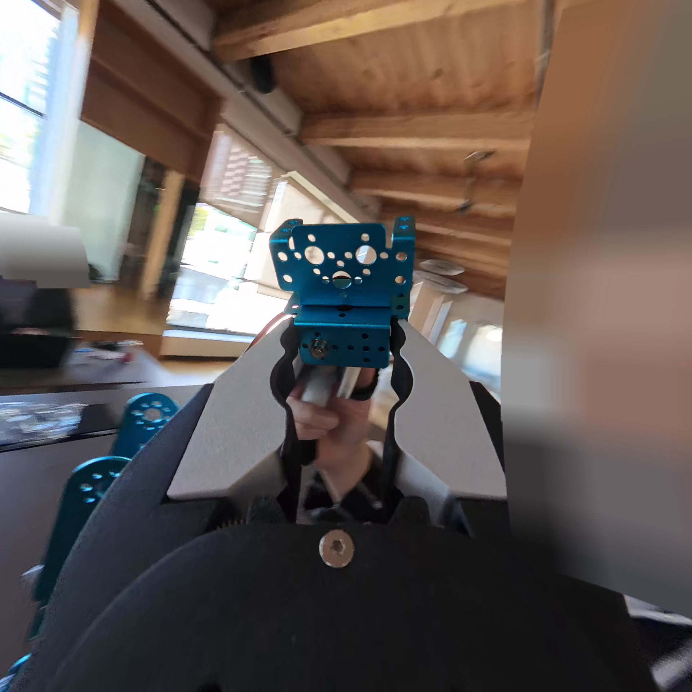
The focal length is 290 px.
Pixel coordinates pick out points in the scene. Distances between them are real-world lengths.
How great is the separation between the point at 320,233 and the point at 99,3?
349.8 cm

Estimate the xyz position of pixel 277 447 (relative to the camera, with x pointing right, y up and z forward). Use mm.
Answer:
(-17, -25, 72)

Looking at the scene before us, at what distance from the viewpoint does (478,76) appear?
2.31 metres

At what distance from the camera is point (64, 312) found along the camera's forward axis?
1770mm

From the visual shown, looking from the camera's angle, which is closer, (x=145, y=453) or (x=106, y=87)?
(x=145, y=453)

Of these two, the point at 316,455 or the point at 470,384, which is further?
the point at 316,455

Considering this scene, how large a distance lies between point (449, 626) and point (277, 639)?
2.5 centimetres

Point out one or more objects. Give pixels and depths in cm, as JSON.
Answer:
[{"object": "blue perforated metal bracket assembly", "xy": [340, 258], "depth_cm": 11.7}]

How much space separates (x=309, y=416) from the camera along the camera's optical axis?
0.20 m

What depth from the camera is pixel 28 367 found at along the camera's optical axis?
1.29m

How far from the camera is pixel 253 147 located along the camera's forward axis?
3.47 m

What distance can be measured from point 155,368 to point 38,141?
231.9 centimetres

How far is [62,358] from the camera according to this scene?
1.35 m

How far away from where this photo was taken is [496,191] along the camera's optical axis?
141.60 inches

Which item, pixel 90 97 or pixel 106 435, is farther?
pixel 90 97

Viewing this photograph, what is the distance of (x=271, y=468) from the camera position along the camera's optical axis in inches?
2.72

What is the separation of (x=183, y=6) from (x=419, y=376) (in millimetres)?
4037

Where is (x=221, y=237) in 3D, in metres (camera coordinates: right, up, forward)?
(-1.632, 1.424, 3.805)
